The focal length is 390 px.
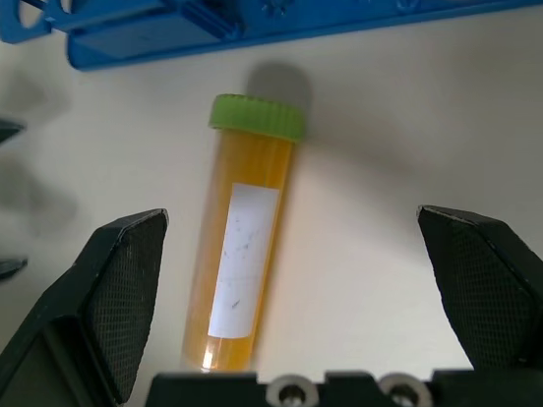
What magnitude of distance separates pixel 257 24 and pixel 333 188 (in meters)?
0.073

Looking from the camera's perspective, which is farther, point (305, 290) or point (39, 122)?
point (39, 122)

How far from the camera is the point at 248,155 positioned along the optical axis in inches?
5.37

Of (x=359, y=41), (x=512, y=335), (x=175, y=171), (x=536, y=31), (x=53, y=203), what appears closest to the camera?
(x=512, y=335)

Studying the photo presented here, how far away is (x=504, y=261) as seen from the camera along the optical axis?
0.070 meters

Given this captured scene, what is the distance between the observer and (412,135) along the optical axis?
0.131m

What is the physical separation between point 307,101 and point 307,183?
3.1cm

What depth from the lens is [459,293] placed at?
8.5 centimetres

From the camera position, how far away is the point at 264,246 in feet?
0.470

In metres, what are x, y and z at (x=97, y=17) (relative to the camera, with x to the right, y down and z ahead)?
(-0.063, -0.068, 0.140)

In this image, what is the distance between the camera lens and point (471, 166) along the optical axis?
122 millimetres

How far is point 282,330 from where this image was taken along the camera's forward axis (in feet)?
0.508

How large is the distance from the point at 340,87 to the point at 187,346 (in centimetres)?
11.5

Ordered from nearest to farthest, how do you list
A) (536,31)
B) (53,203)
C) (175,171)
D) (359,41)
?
(536,31) < (359,41) < (175,171) < (53,203)

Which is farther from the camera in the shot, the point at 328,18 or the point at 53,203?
the point at 53,203

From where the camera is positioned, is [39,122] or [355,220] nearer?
[355,220]

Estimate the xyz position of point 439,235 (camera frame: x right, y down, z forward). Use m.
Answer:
(0.040, 0.008, 0.093)

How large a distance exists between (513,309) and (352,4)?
11.3 centimetres

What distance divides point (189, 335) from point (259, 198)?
0.062 meters

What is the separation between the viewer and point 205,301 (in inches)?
5.65

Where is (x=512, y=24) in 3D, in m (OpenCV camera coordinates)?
(0.072, -0.053, 0.118)

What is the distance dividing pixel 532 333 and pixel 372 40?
0.109 metres

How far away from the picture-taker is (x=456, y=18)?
4.94 inches
